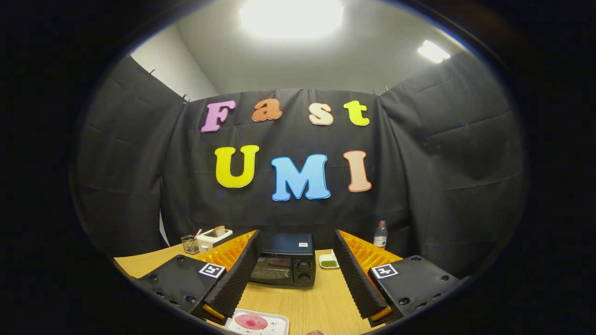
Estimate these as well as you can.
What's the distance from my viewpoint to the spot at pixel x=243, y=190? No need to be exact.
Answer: 86 centimeters
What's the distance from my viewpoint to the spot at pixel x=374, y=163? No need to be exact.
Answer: 89 centimeters
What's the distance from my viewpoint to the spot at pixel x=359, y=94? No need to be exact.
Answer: 107 centimeters
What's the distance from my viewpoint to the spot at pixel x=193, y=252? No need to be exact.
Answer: 47 centimeters
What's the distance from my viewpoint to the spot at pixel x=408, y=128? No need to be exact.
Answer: 74 centimeters
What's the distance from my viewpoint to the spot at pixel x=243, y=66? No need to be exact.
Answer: 168 centimeters
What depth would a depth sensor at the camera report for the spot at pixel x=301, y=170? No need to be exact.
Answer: 89 centimeters
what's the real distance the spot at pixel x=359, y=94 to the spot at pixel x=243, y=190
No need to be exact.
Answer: 125 centimeters
